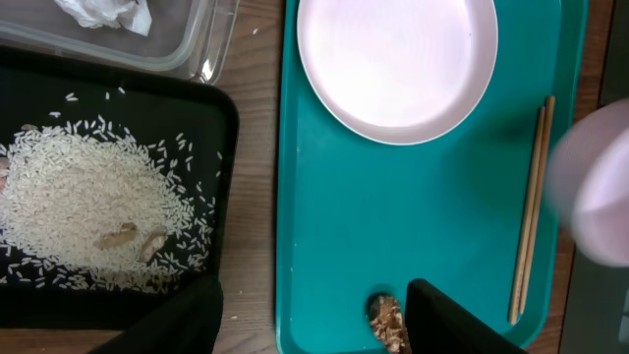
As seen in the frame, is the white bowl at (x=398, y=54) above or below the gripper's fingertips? above
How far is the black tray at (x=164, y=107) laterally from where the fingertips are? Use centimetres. 12.0 cm left
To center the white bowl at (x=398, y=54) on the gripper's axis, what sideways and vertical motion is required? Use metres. 0.077 m right and 0.045 m up
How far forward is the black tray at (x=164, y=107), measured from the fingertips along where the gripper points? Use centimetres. 18.3 cm
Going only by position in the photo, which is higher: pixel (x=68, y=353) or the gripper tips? the gripper tips
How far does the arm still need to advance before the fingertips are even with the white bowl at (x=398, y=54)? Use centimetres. 24.3 cm
